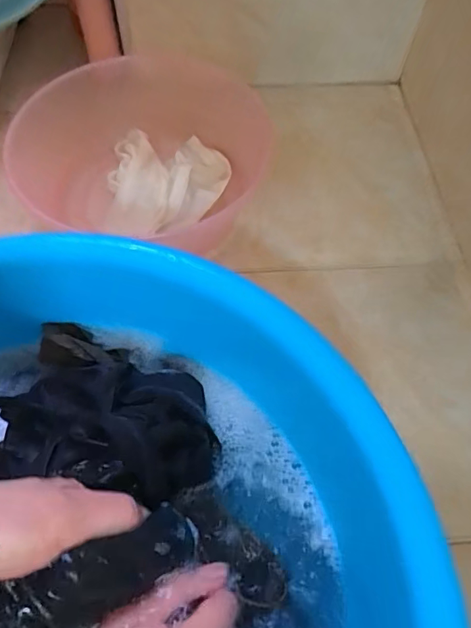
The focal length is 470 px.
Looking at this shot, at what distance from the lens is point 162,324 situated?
15.92 inches

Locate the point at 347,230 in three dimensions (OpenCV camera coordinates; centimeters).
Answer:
(14.4, -10.7, 60.9)

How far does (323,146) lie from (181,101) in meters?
0.22

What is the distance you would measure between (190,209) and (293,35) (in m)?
0.30

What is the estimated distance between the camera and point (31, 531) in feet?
0.71

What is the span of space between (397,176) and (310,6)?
255mm

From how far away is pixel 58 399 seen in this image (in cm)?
35.7

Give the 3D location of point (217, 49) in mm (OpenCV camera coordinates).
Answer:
(-26, -386, 693)

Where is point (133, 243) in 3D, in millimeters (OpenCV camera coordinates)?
(-79, -54, 368)

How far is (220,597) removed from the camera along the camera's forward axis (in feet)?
0.84

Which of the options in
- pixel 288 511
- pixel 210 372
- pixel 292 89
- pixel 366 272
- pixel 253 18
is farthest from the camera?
pixel 292 89

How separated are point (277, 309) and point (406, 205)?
1.223 feet

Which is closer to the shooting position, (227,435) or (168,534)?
(168,534)

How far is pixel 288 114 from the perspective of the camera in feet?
2.47

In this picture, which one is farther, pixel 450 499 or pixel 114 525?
pixel 450 499

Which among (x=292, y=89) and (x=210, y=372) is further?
(x=292, y=89)

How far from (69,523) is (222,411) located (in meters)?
0.19

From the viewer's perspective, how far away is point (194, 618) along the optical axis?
0.24 m

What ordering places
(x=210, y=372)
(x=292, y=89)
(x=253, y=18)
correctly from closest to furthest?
(x=210, y=372) < (x=253, y=18) < (x=292, y=89)

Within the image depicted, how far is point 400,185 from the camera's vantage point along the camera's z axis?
645mm

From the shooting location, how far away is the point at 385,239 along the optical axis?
597mm

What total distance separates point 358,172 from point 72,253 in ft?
1.45

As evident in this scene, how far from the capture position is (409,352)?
51.6 cm
